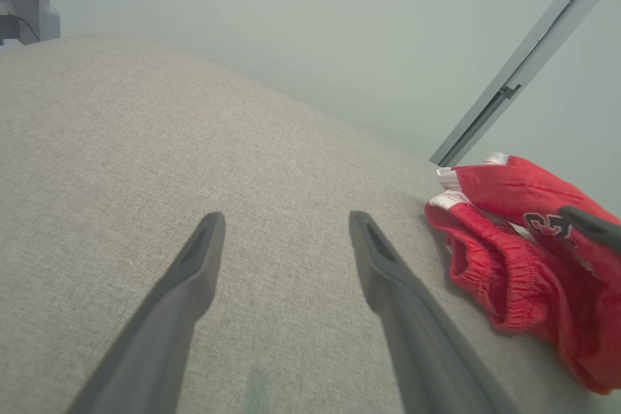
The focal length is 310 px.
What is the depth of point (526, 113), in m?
0.69
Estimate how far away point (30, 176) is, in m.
0.19
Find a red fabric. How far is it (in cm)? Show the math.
Location: (585, 309)
Edge pixels: (501, 330), (596, 203)
Size in the image = √((596 - 501)² + (330 - 203)²) = 159 px
Physical size ≈ 11.5 cm
Distance from the camera = focal length · physical size / size in the image = 310 · 11.5 / 159 = 22.4 cm
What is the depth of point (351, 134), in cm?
41.6
